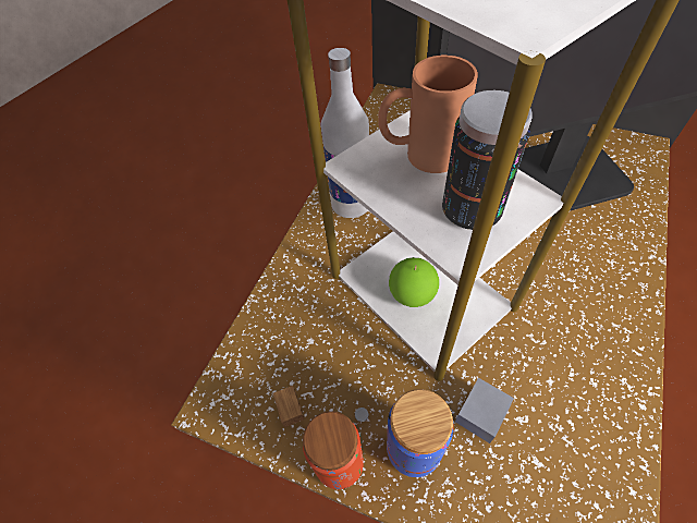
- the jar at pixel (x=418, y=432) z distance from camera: 48.0 cm.
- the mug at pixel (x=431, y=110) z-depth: 47.3 cm.
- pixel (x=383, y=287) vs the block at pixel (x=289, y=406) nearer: The block at pixel (x=289, y=406).
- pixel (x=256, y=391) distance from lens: 66.2 cm.
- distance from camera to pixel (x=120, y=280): 172.4 cm.
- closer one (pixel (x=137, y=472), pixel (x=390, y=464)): Pixel (x=390, y=464).
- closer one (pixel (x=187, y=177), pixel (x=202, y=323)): Pixel (x=202, y=323).
